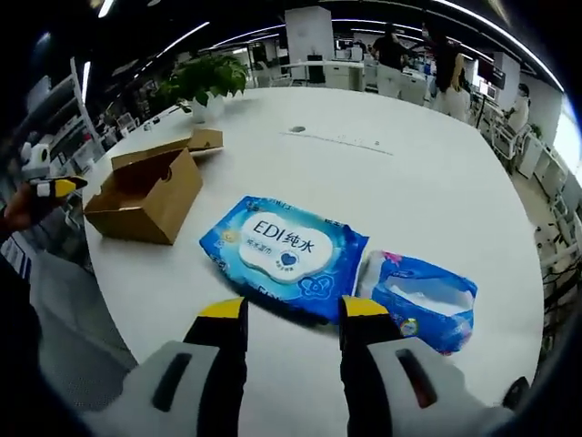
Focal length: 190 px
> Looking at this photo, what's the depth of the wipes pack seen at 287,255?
7.8 in
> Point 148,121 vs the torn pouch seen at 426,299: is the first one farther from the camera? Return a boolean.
True
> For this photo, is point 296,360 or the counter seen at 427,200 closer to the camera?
Point 296,360
